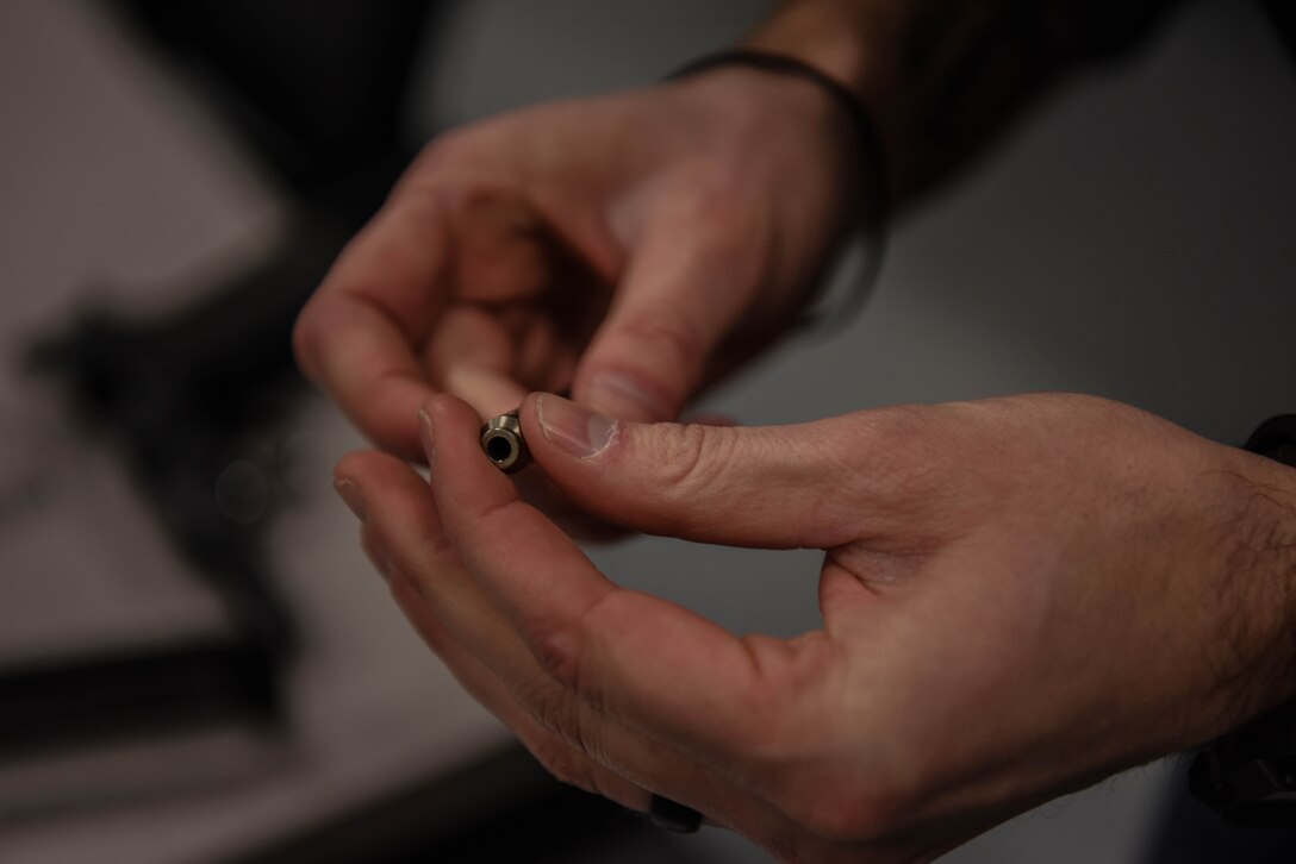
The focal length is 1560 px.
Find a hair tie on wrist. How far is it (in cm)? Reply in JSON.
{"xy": [866, 149], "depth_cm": 33.0}
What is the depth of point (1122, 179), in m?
0.359
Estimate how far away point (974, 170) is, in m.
0.383
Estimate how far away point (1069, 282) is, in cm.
36.9
